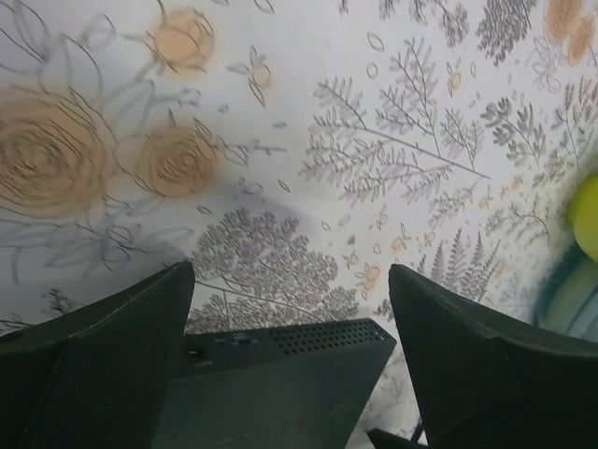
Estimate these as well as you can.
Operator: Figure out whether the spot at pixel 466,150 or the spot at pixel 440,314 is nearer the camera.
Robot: the spot at pixel 440,314
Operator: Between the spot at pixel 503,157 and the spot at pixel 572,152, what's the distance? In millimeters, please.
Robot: 116 mm
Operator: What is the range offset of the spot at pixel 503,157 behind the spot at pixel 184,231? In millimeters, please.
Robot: 110 mm
